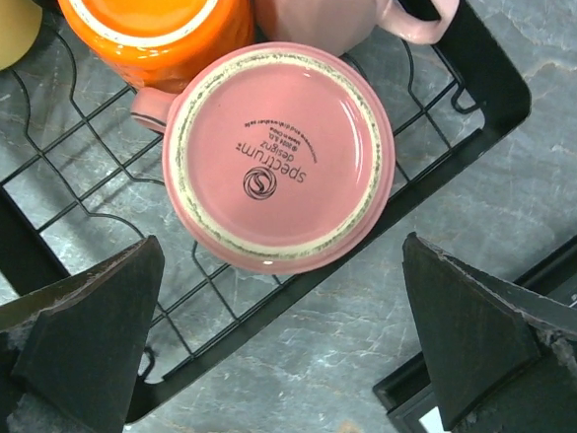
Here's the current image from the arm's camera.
The upside-down pink cup seen at [277, 152] — depth?
(A) 117.8 cm (B) 16.0 cm (C) 60.5 cm (D) 31.1 cm
=> B
